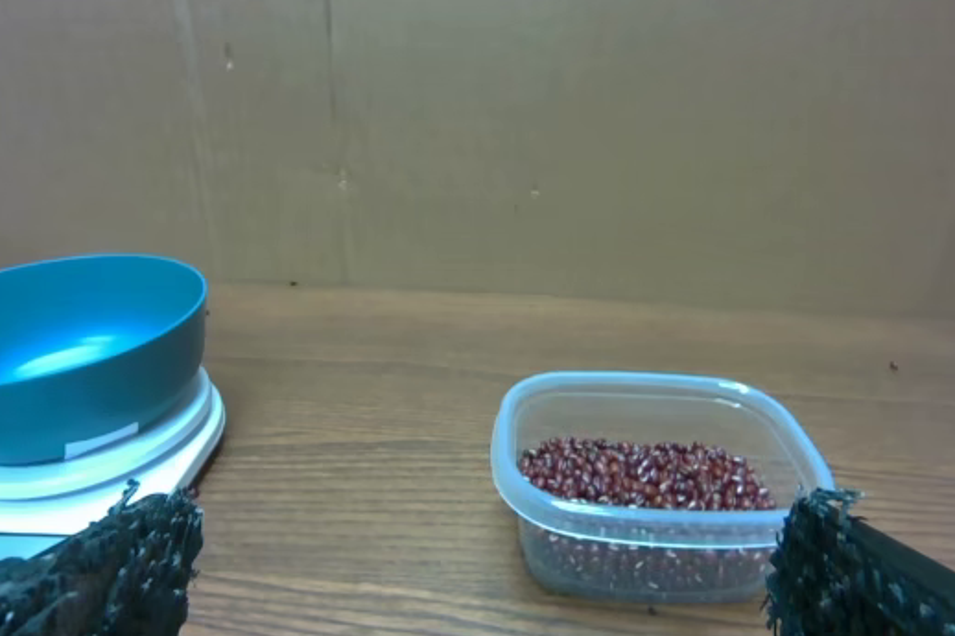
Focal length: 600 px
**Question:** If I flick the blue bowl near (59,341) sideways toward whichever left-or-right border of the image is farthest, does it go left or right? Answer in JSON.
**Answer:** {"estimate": "right"}

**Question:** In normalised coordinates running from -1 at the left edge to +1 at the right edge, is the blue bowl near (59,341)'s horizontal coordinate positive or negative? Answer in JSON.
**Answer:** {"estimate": "negative"}

